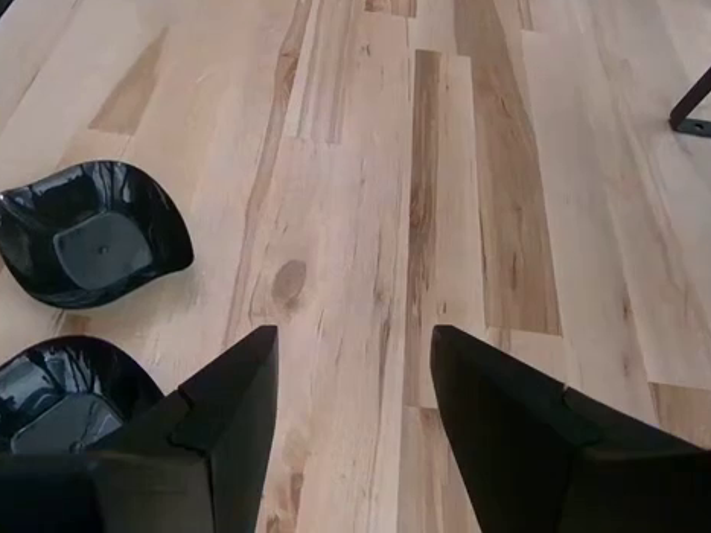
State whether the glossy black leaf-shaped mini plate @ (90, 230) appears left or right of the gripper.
Left
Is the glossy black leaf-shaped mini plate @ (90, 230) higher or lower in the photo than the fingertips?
Higher
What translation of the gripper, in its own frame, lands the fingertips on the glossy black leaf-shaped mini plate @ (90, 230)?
Left by 0.138 m; down by 0.027 m; forward by 0.170 m
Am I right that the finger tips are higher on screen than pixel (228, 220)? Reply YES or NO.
NO
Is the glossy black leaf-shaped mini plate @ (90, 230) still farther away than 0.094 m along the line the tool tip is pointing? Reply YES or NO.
YES
